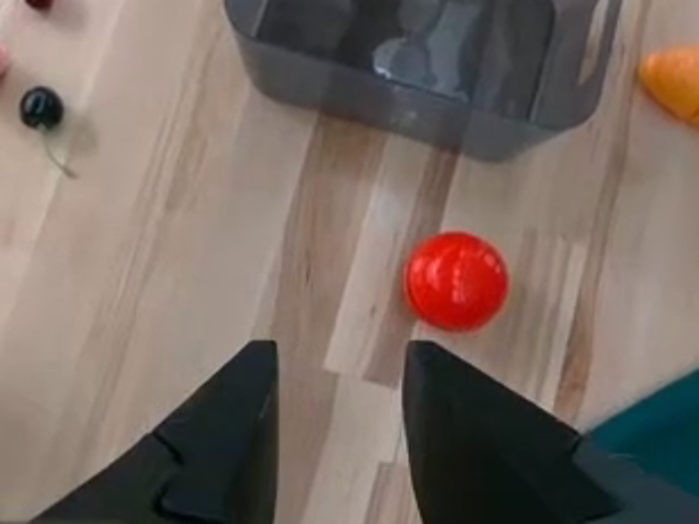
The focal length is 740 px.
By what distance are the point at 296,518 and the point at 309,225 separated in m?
0.164

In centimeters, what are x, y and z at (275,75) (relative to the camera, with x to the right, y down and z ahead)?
(-4.1, -10.3, 40.2)

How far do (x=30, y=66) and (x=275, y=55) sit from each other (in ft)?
0.542

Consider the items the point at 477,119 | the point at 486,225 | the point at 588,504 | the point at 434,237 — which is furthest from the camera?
the point at 486,225

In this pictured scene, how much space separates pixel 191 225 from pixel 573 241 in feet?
0.742

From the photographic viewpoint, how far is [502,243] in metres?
0.445

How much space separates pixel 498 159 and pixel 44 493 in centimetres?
31.9

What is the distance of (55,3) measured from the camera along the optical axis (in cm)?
43.6

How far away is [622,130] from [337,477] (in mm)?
273

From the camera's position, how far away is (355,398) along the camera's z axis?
0.418 m

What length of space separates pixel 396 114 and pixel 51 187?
0.667 ft

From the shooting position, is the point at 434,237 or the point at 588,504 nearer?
the point at 588,504

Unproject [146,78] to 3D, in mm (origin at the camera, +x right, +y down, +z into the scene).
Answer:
(-124, -112, 435)

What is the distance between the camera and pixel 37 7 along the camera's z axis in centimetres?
43.0

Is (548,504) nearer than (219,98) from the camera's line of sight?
Yes

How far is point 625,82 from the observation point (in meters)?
0.474

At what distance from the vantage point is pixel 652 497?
0.066 metres

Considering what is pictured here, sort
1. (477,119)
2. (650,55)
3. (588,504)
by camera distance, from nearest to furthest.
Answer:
1. (588,504)
2. (477,119)
3. (650,55)

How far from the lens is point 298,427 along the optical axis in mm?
411

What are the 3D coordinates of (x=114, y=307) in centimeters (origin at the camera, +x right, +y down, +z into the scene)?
(-13.4, 2.6, 40.9)

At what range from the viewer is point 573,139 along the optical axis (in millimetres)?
462

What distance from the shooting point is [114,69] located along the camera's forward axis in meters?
0.434

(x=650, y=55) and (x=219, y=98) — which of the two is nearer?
(x=219, y=98)
